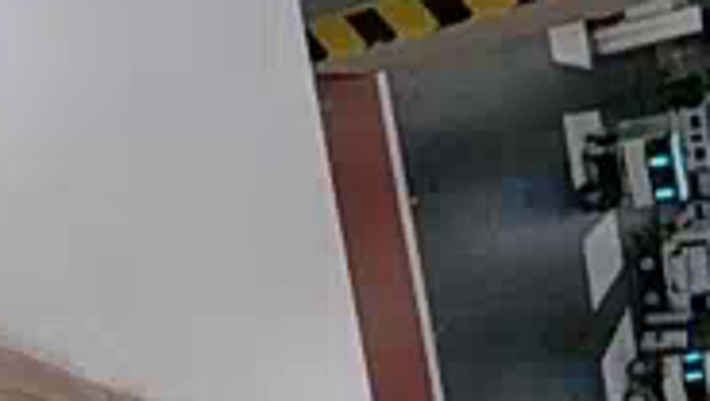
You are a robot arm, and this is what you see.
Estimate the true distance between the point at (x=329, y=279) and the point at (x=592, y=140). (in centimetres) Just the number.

733

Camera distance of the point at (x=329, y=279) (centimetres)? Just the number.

56

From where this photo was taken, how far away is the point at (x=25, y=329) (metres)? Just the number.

0.30

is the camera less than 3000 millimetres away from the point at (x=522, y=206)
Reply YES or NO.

NO.

